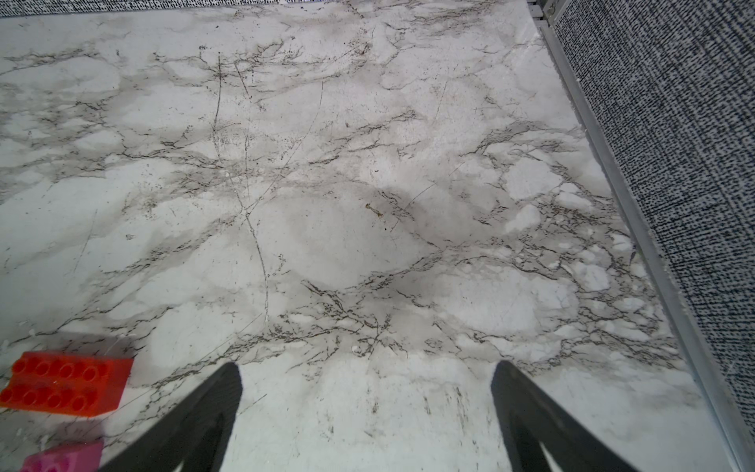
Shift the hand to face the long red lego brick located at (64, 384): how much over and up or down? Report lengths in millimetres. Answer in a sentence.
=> Move 207mm left and 80mm down.
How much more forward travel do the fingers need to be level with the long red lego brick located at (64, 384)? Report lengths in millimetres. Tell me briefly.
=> Estimated 51mm.
